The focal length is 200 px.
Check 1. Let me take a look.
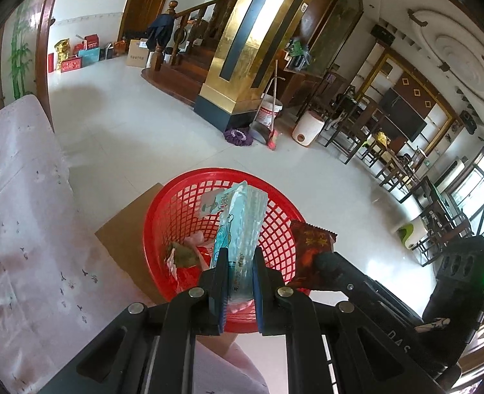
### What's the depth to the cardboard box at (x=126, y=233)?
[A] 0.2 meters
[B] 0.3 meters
B

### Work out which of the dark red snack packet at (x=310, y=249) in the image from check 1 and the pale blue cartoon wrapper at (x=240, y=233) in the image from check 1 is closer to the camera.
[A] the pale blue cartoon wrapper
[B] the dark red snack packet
A

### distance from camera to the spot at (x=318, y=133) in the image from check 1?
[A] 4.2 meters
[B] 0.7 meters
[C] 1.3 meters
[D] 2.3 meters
D

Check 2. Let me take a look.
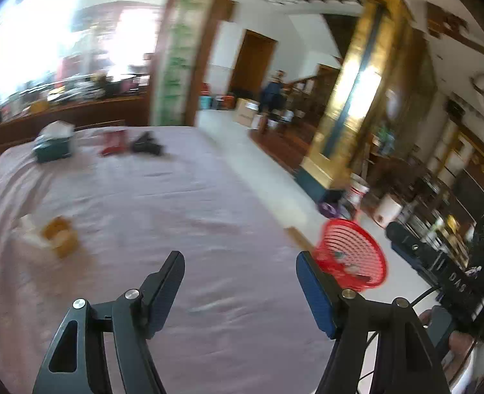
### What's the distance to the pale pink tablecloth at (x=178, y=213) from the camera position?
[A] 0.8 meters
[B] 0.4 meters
B

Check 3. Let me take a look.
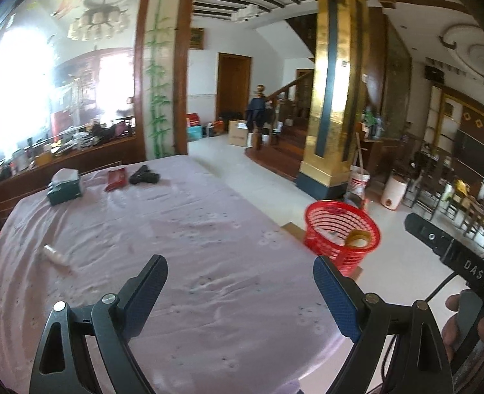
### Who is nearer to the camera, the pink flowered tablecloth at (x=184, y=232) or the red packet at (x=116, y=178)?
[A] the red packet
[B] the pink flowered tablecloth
B

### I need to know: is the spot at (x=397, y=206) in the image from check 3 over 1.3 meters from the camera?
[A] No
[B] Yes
B

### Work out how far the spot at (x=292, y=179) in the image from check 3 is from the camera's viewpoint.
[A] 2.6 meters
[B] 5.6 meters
A

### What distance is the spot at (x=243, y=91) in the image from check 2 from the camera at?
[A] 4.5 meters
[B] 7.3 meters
A

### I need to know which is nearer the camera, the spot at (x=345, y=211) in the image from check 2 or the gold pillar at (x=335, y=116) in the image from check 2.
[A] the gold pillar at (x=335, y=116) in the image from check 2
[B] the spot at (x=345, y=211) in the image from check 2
A

